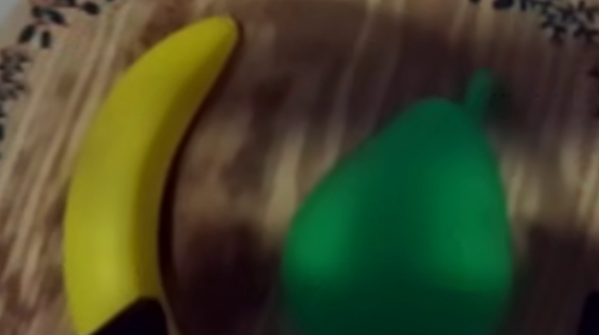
Does the green pear at pixel column 402, row 260 lie farther from the camera than the banana at pixel column 122, row 174? Return JSON.
Answer: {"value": false}
From the camera, how far is the point at column 428, row 189? In cm, please. Return JSON.
Answer: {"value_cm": 16.9}
More than 10 cm between the camera and the point at column 586, row 4? Return JSON.
Answer: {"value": true}
How much further from the lens than the point at column 301, row 258 is the point at column 412, row 33? In cm, please. Return JSON.
Answer: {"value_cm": 4.0}
Has the point at column 323, row 145 got more than 10 cm of space between it and the camera? Return JSON.
Answer: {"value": true}
Compared with the point at column 326, row 313, is the point at column 150, row 73 farther from the camera? Return JSON.
Answer: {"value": true}
